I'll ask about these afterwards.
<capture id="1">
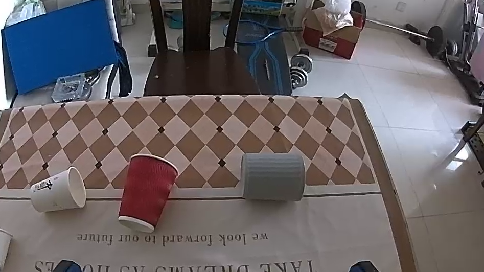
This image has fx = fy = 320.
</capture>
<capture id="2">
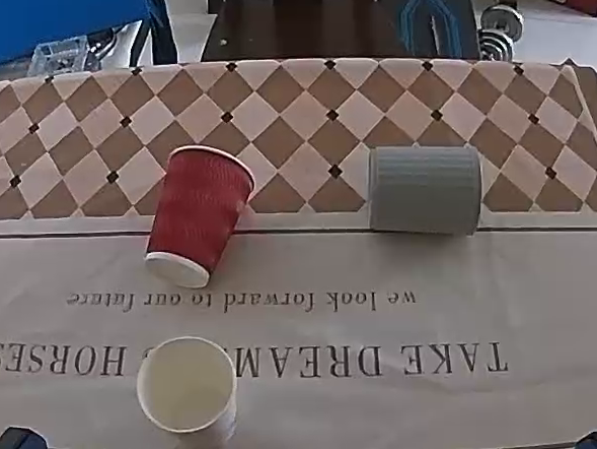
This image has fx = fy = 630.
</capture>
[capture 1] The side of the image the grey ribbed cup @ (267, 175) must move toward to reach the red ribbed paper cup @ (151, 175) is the left.
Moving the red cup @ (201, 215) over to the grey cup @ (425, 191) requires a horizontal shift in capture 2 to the right.
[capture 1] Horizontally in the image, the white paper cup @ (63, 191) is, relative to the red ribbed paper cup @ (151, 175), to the left.
